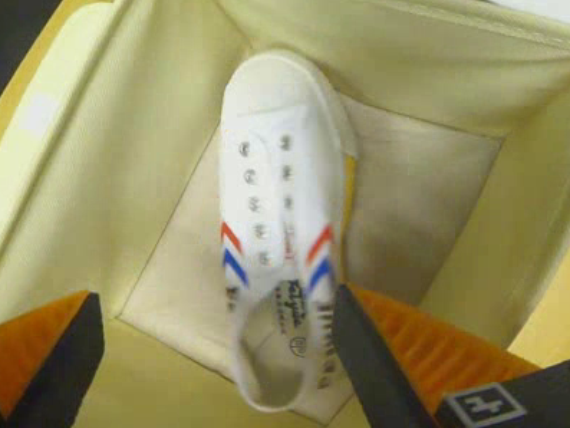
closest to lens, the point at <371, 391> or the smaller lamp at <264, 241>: No smaller lamp in view
